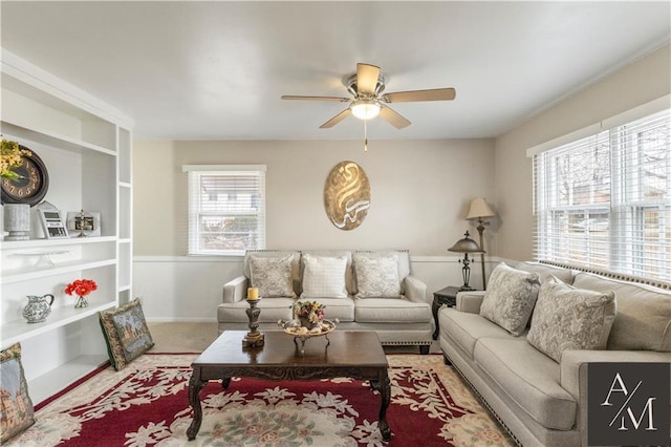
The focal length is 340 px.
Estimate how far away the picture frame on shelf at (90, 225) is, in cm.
310.7
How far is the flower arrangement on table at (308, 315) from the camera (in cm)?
241.4
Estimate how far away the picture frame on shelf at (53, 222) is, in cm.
277.7
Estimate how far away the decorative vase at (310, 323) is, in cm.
239.3
